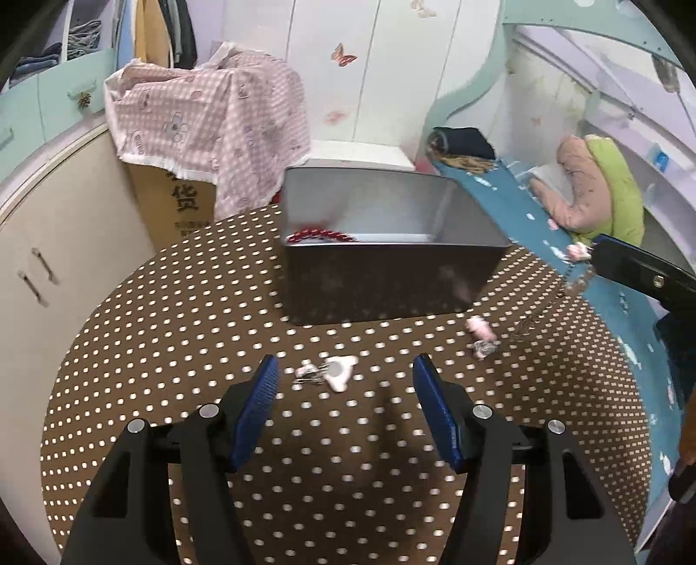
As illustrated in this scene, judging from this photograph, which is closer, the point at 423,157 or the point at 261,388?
the point at 261,388

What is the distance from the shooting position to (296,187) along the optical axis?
0.19m

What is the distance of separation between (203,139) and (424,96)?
1.18 m

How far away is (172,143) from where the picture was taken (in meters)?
0.56

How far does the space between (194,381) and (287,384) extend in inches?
2.34

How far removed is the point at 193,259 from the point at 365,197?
15.6 centimetres

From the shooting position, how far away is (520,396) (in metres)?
0.15

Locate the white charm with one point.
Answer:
(337, 372)

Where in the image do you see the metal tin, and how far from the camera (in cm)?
[387,278], 15.3 cm

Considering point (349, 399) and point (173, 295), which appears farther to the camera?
point (173, 295)

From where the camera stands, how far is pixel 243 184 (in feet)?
2.15

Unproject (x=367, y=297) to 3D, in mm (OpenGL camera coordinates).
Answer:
(11, -3, -163)

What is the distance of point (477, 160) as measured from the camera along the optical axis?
45.33 inches

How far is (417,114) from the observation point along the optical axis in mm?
1222

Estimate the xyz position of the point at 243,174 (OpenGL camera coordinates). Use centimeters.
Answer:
(-28.5, 31.5, -64.0)

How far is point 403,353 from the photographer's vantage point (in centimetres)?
17.2

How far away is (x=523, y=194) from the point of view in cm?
114.7

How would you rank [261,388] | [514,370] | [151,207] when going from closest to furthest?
[261,388]
[514,370]
[151,207]

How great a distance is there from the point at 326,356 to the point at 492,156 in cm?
143.6
